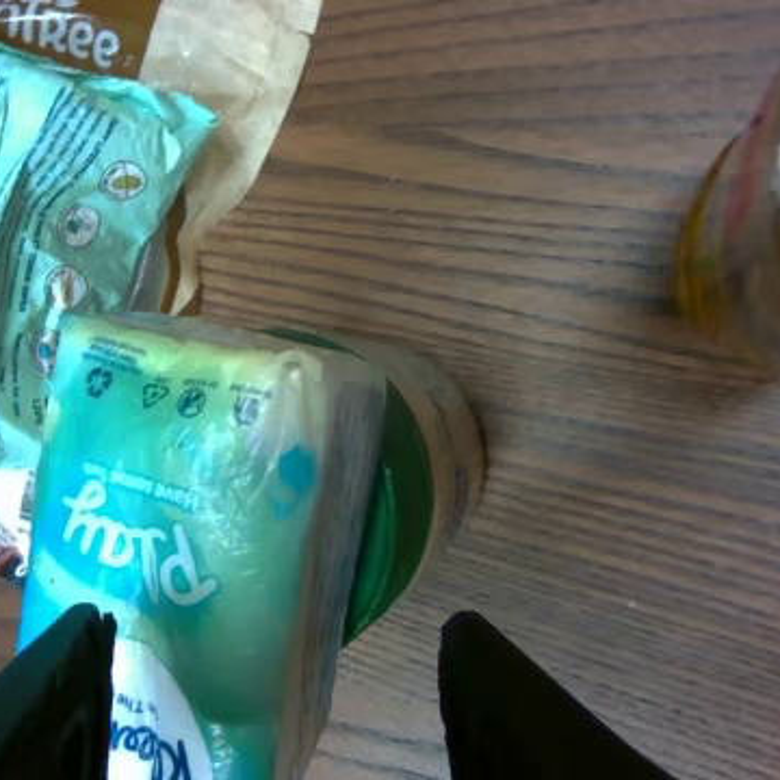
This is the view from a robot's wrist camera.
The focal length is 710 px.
Drawing a vertical divider line midway between the tan pouch at x=219, y=50 and the green pack at x=46, y=150, which side of it is the green pack at x=46, y=150 on, right or left? Answer: left
If one person said the green pack at x=46, y=150 is left of the tan pouch at x=219, y=50 and another said the tan pouch at x=219, y=50 is left of the green pack at x=46, y=150, which claim would be wrong, the second claim or the first claim? Answer: the second claim
